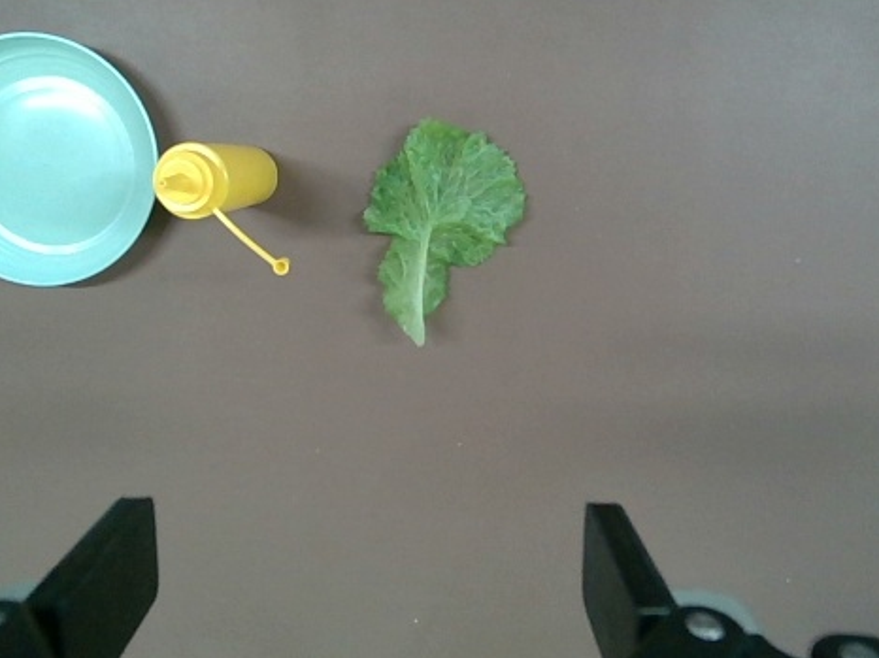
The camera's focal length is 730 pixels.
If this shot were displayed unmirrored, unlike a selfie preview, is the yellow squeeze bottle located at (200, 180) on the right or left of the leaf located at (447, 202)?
Left
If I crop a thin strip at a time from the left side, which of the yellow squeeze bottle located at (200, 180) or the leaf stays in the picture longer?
The leaf
